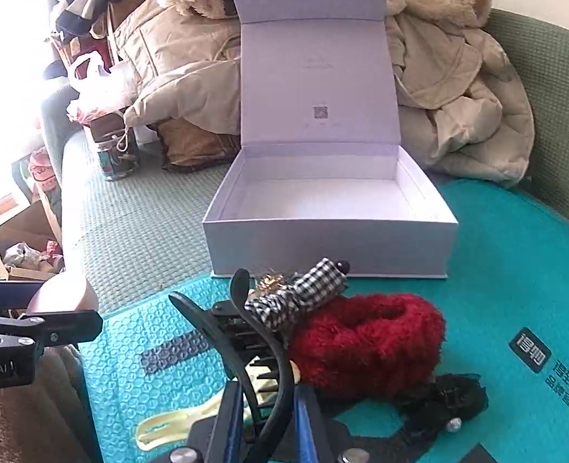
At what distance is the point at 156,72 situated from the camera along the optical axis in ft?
1.753

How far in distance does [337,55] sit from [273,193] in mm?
244

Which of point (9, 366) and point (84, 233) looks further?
point (84, 233)

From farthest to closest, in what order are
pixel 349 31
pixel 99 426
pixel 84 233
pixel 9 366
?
pixel 349 31 → pixel 84 233 → pixel 99 426 → pixel 9 366

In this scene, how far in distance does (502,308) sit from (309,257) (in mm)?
194

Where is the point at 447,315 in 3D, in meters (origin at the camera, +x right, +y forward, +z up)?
(0.144, 0.262, -0.067)

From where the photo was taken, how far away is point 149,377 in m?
0.221

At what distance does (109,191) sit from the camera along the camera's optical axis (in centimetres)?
52.9

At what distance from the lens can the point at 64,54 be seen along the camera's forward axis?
34.71 inches

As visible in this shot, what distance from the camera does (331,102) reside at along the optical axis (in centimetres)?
46.1

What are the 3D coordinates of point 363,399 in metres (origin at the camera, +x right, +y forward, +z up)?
(0.056, 0.204, -0.112)

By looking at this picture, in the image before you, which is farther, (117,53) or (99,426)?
(117,53)

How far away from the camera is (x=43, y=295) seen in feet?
0.559

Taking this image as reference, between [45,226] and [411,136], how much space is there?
98.8 cm

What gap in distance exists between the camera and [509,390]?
0.640 feet

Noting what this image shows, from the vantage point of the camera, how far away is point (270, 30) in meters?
0.475

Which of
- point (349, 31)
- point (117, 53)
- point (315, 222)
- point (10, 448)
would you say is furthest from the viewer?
point (117, 53)

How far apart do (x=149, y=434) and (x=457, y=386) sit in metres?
0.204

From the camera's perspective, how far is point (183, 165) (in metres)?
0.546

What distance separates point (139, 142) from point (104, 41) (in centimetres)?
46.9

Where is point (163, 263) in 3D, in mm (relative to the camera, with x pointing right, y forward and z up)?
(-131, 346, -32)

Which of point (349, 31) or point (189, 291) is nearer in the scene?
point (189, 291)

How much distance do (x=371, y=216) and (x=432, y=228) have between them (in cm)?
12.2
